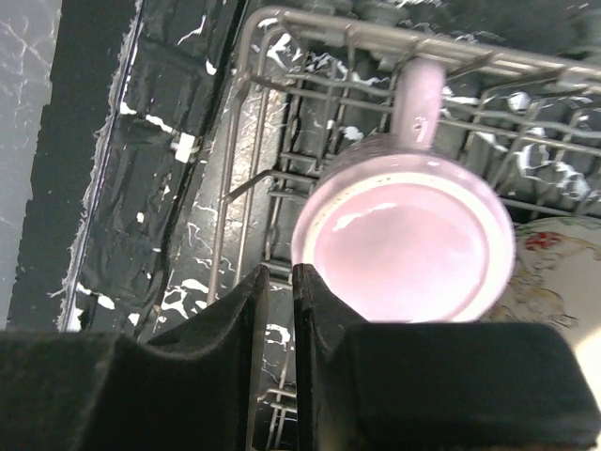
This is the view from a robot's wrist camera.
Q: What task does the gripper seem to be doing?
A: Loading or unloading a dish rack
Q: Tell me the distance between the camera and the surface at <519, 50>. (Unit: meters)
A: Estimated at 0.227 m.
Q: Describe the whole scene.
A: A pale pink mug rests upside down in a metal wire rack, beside a whitish piece of dishware with a floral pattern. Two dark gripper fingers reach in from the bottom of the view. To the left of the rack are a dark, worn strip and a grey surface.
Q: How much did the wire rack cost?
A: The photo can't show what the rack cost, so I can't tell.
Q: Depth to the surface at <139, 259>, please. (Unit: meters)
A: It's about 0.308 m away.
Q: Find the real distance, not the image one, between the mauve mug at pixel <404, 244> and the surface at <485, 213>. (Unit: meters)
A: Somewhere around 0.036 m.
